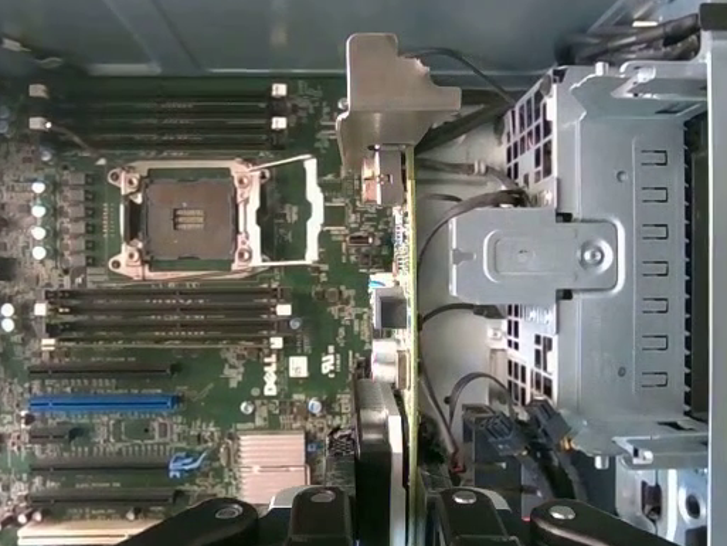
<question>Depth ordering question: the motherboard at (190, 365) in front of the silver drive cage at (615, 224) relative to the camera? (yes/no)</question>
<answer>no</answer>
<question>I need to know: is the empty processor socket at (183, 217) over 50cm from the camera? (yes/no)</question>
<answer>no</answer>
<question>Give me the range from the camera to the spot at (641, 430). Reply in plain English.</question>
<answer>Measured from the camera, the spot at (641, 430) is 26.2cm away.</answer>
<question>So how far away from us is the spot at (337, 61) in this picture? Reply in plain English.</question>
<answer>As far as I can tell, the spot at (337, 61) is 34.1cm from the camera.</answer>
